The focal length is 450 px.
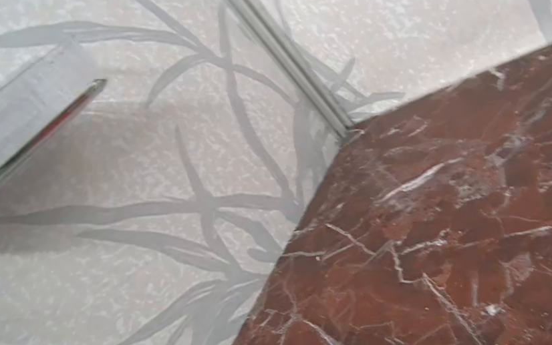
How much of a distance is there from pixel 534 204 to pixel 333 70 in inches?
19.18

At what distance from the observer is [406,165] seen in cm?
59.4

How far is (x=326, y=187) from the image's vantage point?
2.393 feet

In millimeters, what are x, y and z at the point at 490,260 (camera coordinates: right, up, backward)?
(194, -75, -380)

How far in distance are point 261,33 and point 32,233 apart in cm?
45.5

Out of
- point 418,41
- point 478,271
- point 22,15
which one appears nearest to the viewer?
point 478,271

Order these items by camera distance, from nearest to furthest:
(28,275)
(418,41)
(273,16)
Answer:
(28,275)
(418,41)
(273,16)

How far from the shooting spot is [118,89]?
0.668 meters

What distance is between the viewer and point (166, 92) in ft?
2.316

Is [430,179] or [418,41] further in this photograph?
[418,41]

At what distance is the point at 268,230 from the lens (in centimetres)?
75.6

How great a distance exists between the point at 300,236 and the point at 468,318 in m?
0.346

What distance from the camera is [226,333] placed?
0.682 meters

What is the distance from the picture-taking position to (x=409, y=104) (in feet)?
2.333

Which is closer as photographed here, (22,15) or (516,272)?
(516,272)

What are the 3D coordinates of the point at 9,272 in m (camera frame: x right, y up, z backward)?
(-0.303, -0.112, -0.557)

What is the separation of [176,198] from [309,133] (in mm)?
280

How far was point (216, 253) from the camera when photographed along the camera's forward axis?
0.699 m

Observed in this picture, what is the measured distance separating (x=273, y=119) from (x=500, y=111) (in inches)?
15.48

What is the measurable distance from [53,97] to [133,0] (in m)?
0.249

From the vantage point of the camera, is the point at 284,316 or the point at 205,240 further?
the point at 205,240

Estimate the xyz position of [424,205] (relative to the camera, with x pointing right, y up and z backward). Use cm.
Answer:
(17.4, -3.7, -50.8)

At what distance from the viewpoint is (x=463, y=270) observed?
395 mm
